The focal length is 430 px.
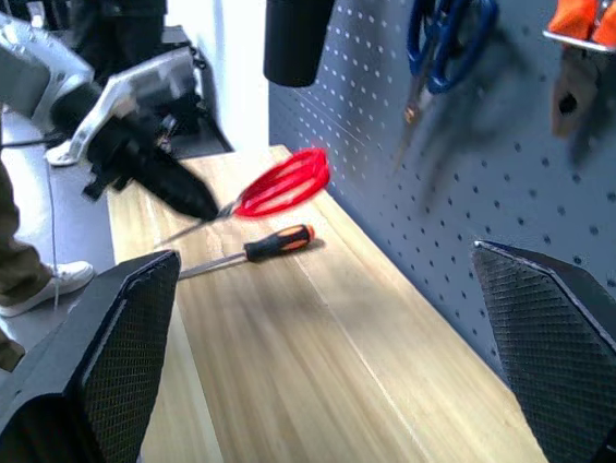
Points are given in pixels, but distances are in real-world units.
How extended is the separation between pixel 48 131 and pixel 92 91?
47 mm

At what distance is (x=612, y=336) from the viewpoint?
0.064 meters

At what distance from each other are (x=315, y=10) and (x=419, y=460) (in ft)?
1.285

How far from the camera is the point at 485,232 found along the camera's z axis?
368 millimetres

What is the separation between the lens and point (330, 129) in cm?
58.7

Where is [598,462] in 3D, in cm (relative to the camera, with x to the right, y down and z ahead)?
(4.4, 3.5, 6.7)

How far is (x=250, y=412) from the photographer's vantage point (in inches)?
13.19

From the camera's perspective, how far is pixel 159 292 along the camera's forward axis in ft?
0.287

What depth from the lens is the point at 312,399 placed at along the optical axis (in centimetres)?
34.8

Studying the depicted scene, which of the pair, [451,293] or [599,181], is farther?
[451,293]

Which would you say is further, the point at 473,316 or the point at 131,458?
the point at 473,316

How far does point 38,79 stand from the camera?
29.9 cm

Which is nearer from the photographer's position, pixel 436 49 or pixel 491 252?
pixel 491 252

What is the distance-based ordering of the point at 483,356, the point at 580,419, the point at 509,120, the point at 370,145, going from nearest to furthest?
the point at 580,419, the point at 509,120, the point at 483,356, the point at 370,145

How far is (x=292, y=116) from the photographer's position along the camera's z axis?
0.714 m

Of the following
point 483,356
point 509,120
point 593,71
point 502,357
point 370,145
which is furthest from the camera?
point 370,145

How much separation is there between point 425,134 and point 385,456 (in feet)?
0.902

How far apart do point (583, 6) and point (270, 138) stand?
67.6 cm

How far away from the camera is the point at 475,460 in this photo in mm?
315

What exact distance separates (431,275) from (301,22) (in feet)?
0.929

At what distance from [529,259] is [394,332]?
341 millimetres

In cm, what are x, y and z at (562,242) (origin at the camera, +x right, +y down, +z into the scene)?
(17.2, 0.8, 29.7)

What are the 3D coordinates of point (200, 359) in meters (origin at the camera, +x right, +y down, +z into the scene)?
(-0.095, 0.113, 0.372)
